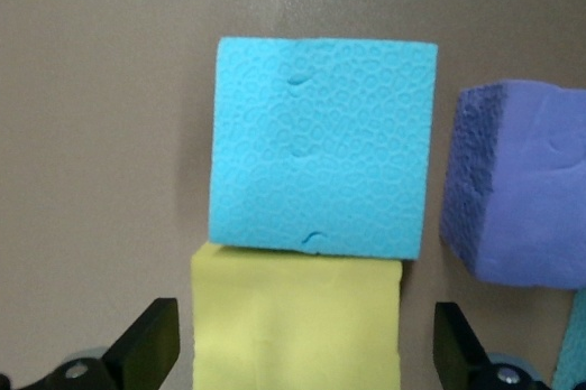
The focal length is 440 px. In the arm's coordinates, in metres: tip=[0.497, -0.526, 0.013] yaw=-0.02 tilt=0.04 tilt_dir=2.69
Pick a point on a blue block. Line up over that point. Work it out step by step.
Blue block: pixel (321, 147)
Spot straight below the gripper: (307, 324)
Error right in the image ≈ 0.011 m
Error up in the image ≈ 0.068 m
Image right, in the arm's axes = (cos(yaw), sin(yaw)) = (cos(-0.02), sin(-0.02)) = (1.000, -0.020)
Image up, in the arm's axes = (-sin(yaw), cos(yaw)) = (0.020, 1.000)
Move = error right · image right + error up · image up = 0.011 · (1.000, -0.020) + 0.068 · (0.020, 1.000) = (0.012, 0.068) m
Goal = tip + move = (0.497, -0.526) + (0.012, 0.068) = (0.509, -0.458) m
Distance to move = √(0.012² + 0.068²) = 0.069 m
Already lined up (within 0.02 m)? 0.069 ≥ 0.02, so no
